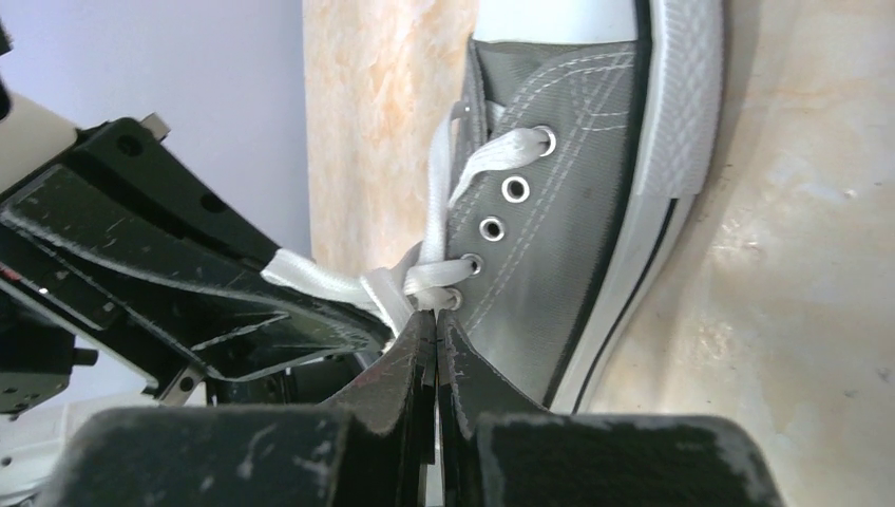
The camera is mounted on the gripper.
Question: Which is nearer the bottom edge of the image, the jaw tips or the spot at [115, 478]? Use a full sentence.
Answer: The spot at [115, 478] is closer to the bottom edge than the jaw tips.

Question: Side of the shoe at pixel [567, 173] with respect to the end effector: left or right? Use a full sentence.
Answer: To line up with the shoe at pixel [567, 173], the gripper must shift right.

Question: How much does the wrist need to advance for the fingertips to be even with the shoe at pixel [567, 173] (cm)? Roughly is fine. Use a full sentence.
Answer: Counting only the direction the gripper points, the shoe at pixel [567, 173] is ahead of the jaw tips by 2 centimetres.

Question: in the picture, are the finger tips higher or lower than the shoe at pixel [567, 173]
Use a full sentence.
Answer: In the picture, the finger tips appear lower than the shoe at pixel [567, 173].

